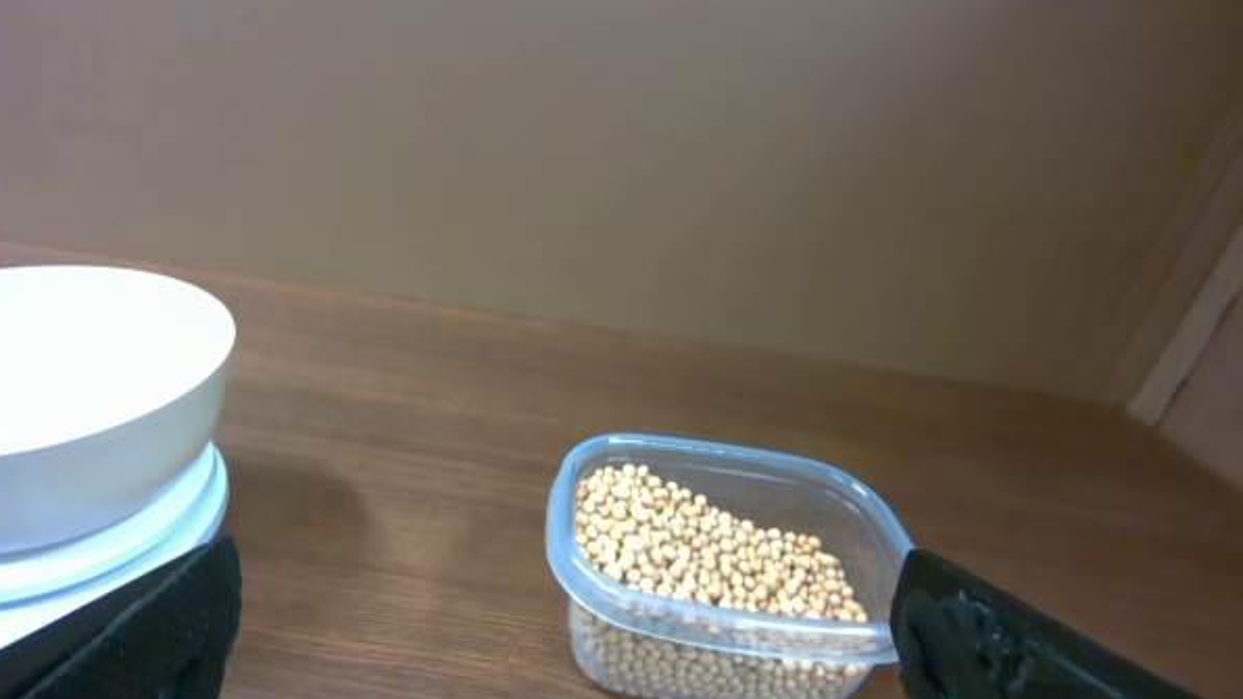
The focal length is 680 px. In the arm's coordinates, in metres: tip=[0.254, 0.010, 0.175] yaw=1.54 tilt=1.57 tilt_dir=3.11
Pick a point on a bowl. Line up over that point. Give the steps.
Bowl: at (67, 355)
Where the gripper would land: below the picture
Offset right in the picture: about -0.251 m
Offset up in the picture: about 0.244 m
Picture right, in the arm's axes = (cos(yaw), sin(yaw)) = (cos(1.54), sin(1.54)) = (0.031, 1.000)
Picture up, in the arm's axes = (-sin(yaw), cos(yaw)) = (-1.000, 0.031)
Move = offset right * picture right + offset up * picture up = -0.251 * (0.031, 1.000) + 0.244 * (-1.000, 0.031) = (-0.252, -0.243) m
Goal = tip + move = (0.254, 0.010) + (-0.252, -0.243) = (0.002, -0.233) m
Length of the move = sqrt((-0.252)^2 + (-0.243)^2) = 0.350 m
Already lined up (within 0.02 m)? 0.350 >= 0.02, so no
